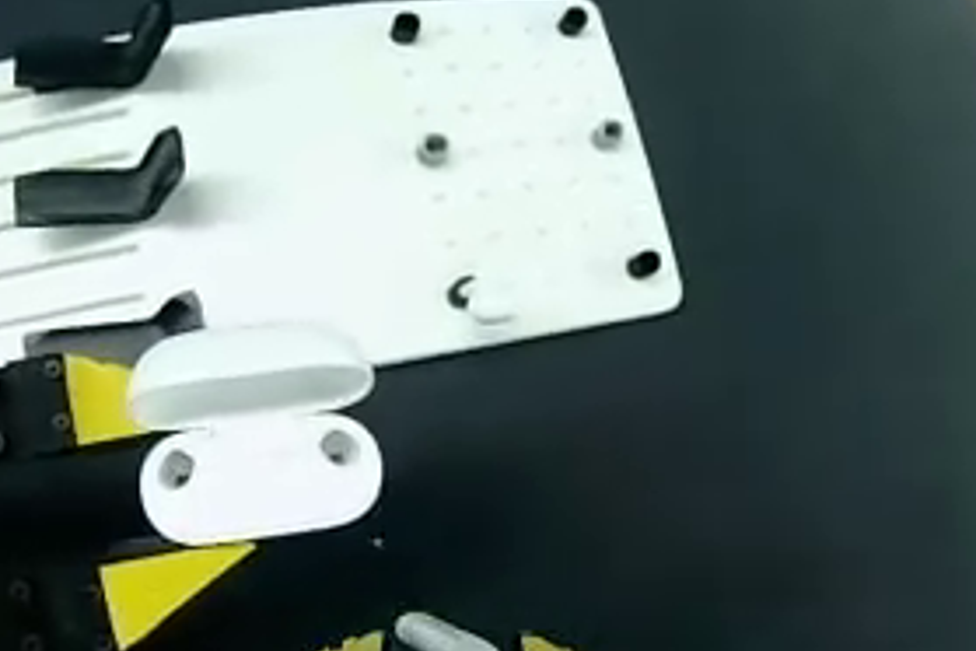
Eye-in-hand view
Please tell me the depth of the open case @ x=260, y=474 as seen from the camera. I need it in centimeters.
14.3 cm
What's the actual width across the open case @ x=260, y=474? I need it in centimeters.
3.9 cm
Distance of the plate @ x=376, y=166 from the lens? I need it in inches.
11.4 in
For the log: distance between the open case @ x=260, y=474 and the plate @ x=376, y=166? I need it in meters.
0.178 m
